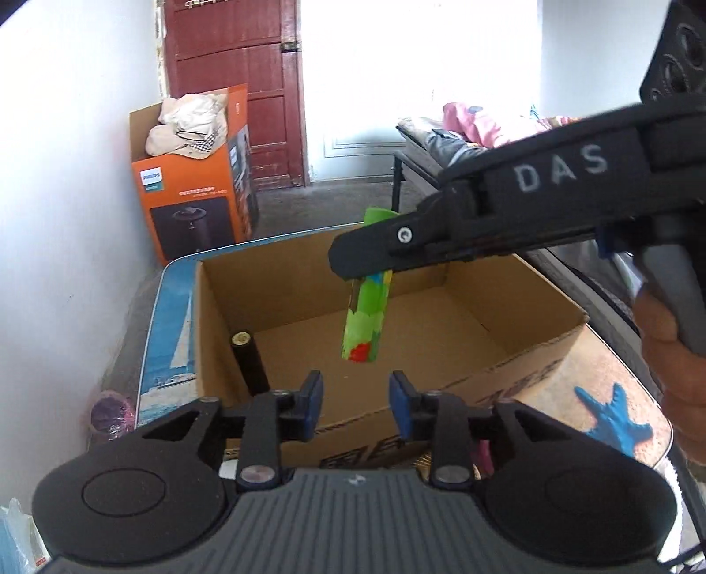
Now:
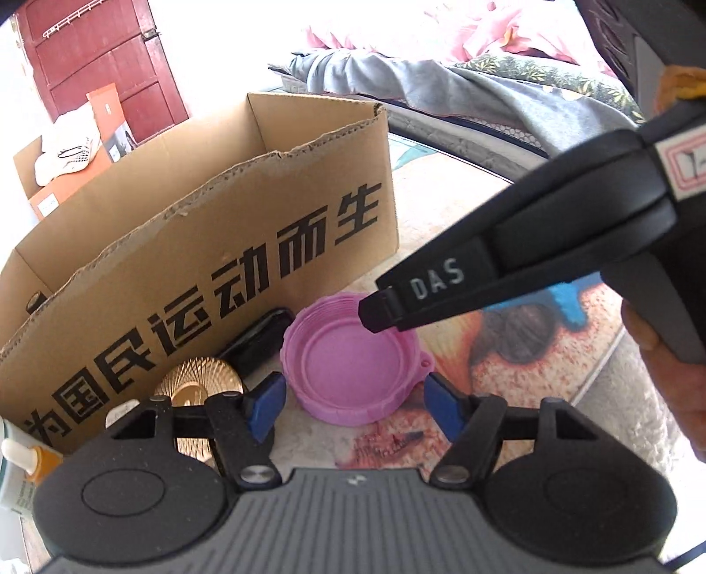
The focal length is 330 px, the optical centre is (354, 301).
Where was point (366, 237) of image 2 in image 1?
[537, 385]
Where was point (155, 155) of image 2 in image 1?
hidden
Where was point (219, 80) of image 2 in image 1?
[340, 115]
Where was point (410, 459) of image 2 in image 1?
hidden
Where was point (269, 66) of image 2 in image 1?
[398, 126]
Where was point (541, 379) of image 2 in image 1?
hidden
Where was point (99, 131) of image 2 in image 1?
[227, 129]
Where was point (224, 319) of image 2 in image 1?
hidden
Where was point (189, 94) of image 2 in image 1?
[308, 119]
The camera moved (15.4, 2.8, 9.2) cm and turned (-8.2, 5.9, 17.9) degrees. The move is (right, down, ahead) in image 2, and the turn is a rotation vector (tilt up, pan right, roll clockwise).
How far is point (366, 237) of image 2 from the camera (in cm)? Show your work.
Match in image 1: (537, 385)
Lens distortion: too large to triangulate
Estimated depth ~ 21.5 cm
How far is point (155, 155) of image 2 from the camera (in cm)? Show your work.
Match in image 1: hidden, so can't triangulate
Estimated depth ~ 26.9 cm
